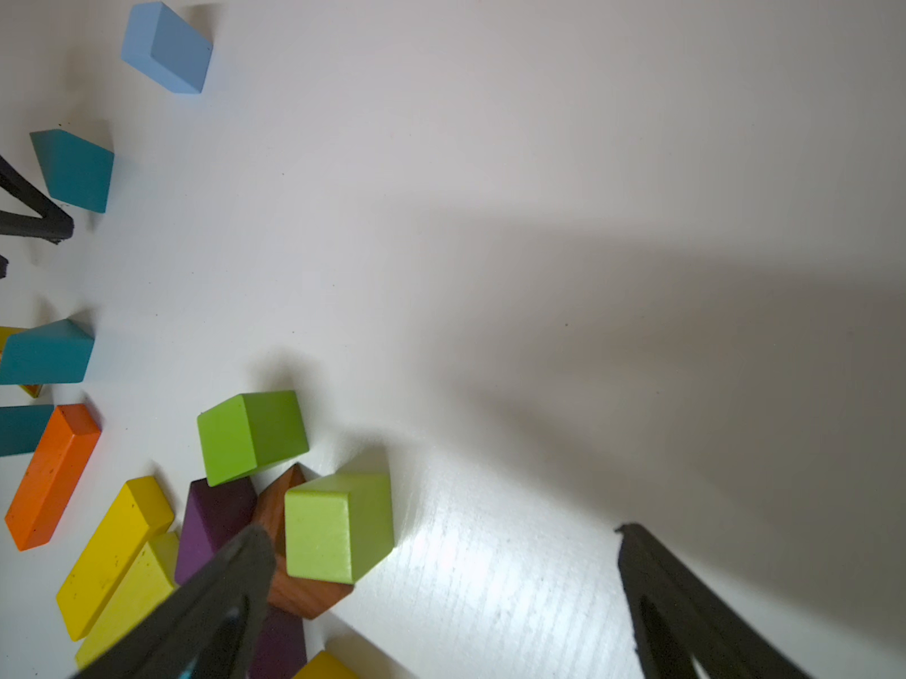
### on the wrist cam picture how far up or down is the light-blue cube seen at <166, 48> from where the fingers aim
Use a full sentence.
Seen from the wrist camera, the light-blue cube seen at <166, 48> sits off the gripper axis vertically, at 12.7 cm up.

### What planar move lines the claw up with the teal block seen at <76, 163>, no forward motion? Use a full sentence.
In the plane perpendicular to the gripper's axis, the tool must move to align with the teal block seen at <76, 163> by 23.0 cm left and 7.1 cm up.

### For the green cube seen at <340, 536>, what's the left/right correction for the gripper? Use a full sentence.
The lateral move that lines the hand up with the green cube seen at <340, 536> is 3.4 cm left.

### Camera-to-green cube seen at <340, 536> range? Use a full sentence.
From the viewpoint of this photo, the green cube seen at <340, 536> is 13.6 cm away.

### Looking at the image, does the light-blue cube seen at <166, 48> sit to the right of the end effector? Write 1 for yes and 0 for no.
0

### From the fingertips, how far forward (along the gripper axis) is the teal block seen at <76, 163>? Use a full sentence.
The approach-axis offset between the TCP and the teal block seen at <76, 163> is 19.8 cm.

